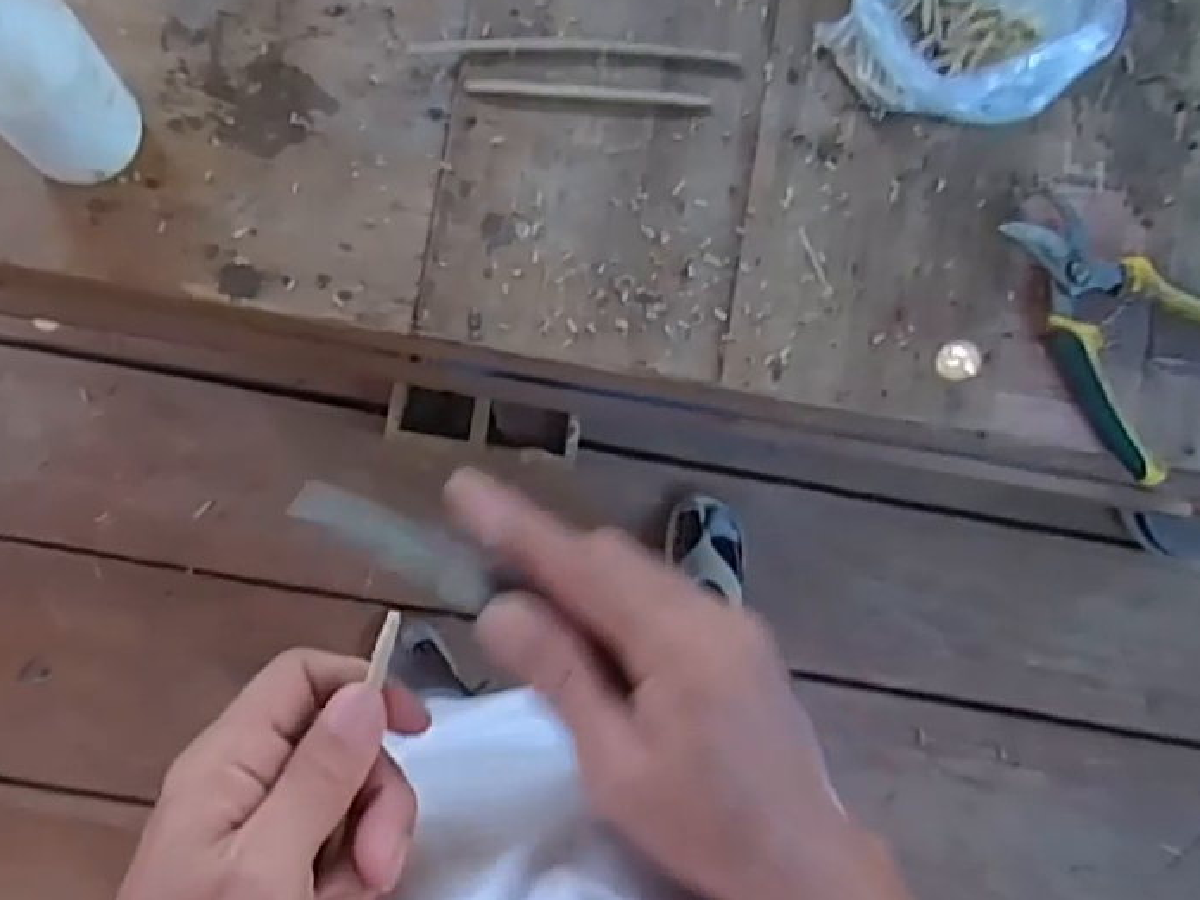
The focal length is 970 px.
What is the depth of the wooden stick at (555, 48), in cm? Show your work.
Edge pixels: (409, 44), (742, 56)
True size ≈ 21.4 cm
Size in pixels = √((742 - 409)² + (56 - 44)²) = 333 px
Depth = focal length × true size / size in pixels = 970 × 21.4 / 333 = 62.3 cm
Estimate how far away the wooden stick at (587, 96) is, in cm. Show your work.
Edge pixels: (462, 86), (712, 101)
True size ≈ 16.1 cm
Size in pixels = √((712 - 462)² + (101 - 86)²) = 250 px
Depth = focal length × true size / size in pixels = 970 × 16.1 / 250 = 62.5 cm
